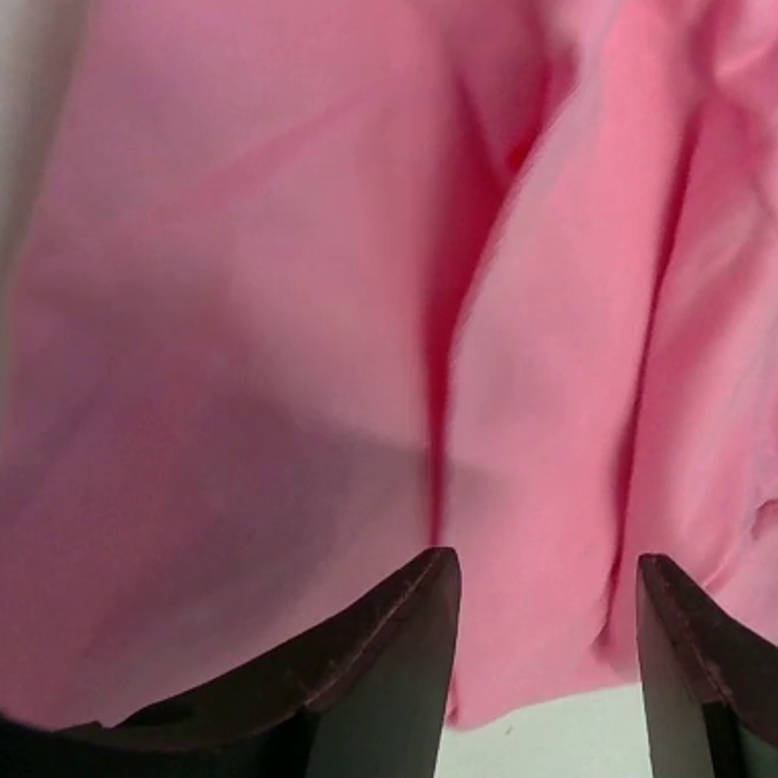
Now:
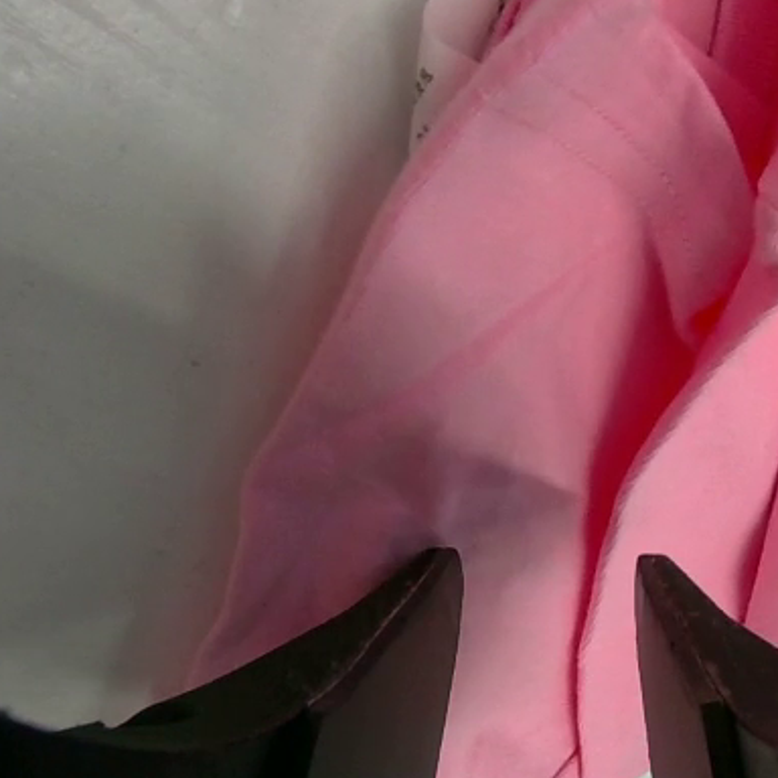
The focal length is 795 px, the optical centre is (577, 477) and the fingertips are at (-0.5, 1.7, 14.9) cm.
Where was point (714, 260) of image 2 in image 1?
[521, 82]
